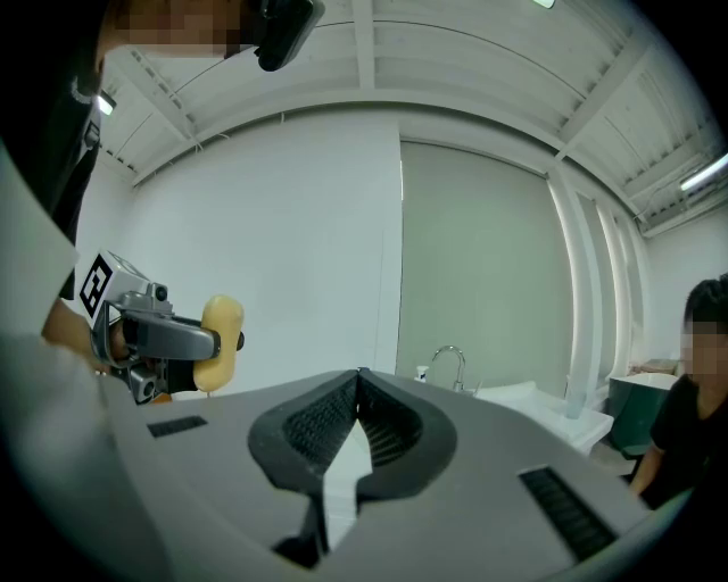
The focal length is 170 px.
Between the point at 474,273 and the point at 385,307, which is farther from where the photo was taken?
the point at 474,273

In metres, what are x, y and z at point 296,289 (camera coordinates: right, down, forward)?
(-0.315, 0.005, 0.787)

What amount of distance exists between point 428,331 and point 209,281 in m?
1.310

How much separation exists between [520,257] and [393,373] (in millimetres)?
1137

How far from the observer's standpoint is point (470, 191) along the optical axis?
101.0 centimetres

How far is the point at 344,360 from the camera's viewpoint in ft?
2.378

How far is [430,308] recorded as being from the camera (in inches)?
36.15

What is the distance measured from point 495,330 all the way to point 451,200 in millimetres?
879

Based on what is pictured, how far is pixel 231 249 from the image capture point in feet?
2.792

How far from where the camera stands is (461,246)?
3.143 ft

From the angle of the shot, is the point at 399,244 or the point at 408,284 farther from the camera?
the point at 408,284

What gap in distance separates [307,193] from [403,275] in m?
0.711

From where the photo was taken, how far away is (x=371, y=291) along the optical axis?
0.765 m

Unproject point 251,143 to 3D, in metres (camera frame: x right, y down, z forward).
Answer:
(-0.902, -1.183, 1.007)

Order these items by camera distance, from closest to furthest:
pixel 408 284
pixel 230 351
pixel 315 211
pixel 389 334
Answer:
pixel 230 351
pixel 389 334
pixel 315 211
pixel 408 284

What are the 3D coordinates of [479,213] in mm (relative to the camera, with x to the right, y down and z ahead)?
(796, -513, 983)

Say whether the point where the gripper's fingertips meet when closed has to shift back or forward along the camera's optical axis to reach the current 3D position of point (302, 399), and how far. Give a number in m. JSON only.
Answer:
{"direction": "back", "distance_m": 0.041}

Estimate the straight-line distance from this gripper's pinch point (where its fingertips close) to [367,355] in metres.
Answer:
0.662

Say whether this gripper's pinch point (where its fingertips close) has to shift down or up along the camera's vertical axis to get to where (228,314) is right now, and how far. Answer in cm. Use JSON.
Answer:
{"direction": "up", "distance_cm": 2.8}

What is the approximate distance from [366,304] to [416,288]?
34.6cm

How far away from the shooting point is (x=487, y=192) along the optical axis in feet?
3.293

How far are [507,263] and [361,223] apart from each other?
980 mm

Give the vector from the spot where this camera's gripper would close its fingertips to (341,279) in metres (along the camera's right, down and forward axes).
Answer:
(-0.088, -0.096, 0.675)

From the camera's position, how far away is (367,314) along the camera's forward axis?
75.0 cm

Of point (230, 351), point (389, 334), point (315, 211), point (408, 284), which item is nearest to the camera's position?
point (230, 351)

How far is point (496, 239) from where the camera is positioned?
95.1 cm
